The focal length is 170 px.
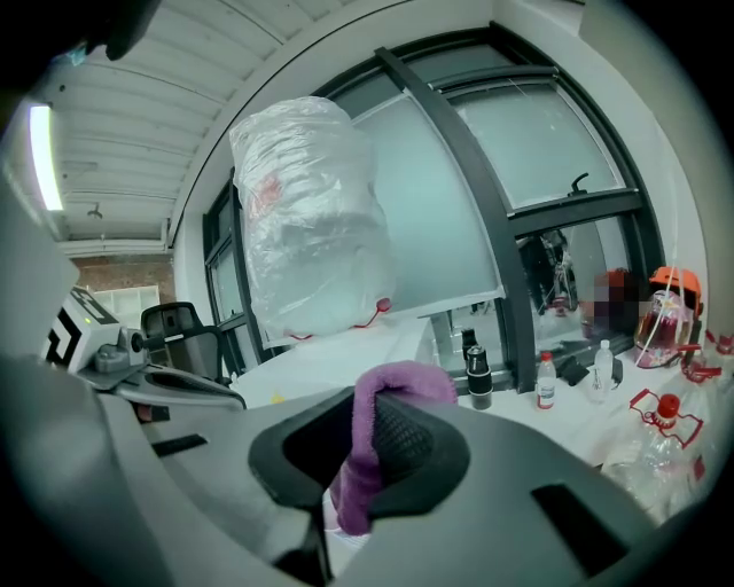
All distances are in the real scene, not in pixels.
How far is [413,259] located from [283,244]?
641 mm

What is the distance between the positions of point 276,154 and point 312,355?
1.007 ft

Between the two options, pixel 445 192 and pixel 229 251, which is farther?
pixel 229 251

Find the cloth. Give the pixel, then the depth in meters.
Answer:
(397,382), 0.095 meters

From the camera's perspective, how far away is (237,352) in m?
1.753

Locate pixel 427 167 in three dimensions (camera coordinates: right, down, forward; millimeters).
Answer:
(281, -610, 664)

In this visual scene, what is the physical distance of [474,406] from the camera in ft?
1.800

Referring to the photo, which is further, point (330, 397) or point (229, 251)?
point (229, 251)

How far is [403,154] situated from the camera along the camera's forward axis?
0.697 m

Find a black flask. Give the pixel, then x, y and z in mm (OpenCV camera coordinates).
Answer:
(478,377), at (400, 279, 523)

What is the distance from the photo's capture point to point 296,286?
0.685ft

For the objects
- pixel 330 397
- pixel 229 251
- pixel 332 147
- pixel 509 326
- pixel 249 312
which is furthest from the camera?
pixel 229 251

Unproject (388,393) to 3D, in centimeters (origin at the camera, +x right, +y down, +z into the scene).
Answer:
(1.3, 5.4, 9.2)

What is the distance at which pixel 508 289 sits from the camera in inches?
20.85

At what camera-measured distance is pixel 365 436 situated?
0.300 feet

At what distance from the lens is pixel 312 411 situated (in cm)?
7.2

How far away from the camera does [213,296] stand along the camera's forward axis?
5.376ft

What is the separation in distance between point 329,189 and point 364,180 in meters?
0.065

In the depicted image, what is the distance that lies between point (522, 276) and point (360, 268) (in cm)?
63.5
